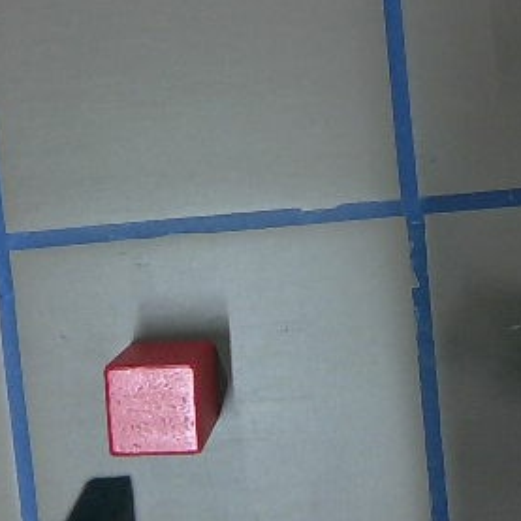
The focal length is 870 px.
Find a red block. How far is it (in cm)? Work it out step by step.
Location: (164, 382)
Opposite edges: (106, 398), (221, 398)
Size in pixels = 221 - 106 = 115 px
True size ≈ 6.5 cm
Depth = focal length · true size / size in pixels = 870 · 6.5 / 115 = 49.2 cm
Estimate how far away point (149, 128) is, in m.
0.495
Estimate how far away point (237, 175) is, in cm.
49.5
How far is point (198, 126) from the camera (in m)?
0.494
